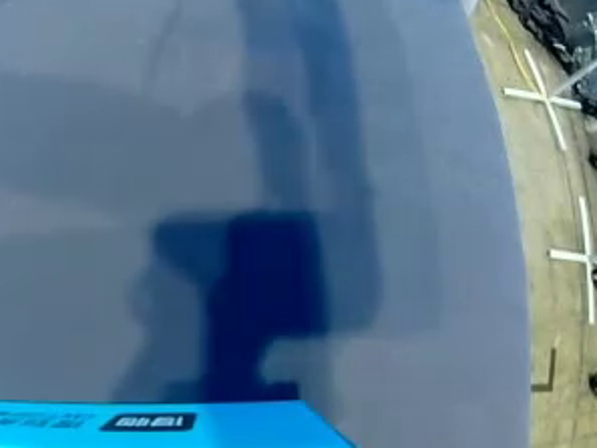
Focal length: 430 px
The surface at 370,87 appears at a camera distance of 0.40 m.
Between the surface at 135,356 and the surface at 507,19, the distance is 1.95 m.
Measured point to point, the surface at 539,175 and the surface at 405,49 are 1.21 m apart.
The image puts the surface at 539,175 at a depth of 1.37 m.
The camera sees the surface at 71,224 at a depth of 0.32 m.
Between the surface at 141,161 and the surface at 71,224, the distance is 0.08 m.
